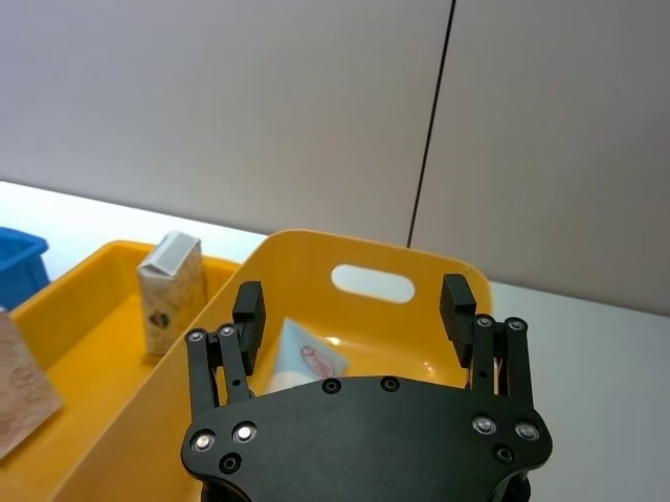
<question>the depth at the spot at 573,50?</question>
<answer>about 0.344 meters</answer>
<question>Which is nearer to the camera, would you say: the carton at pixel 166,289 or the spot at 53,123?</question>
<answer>the carton at pixel 166,289</answer>
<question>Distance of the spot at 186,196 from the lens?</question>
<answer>about 0.543 meters</answer>
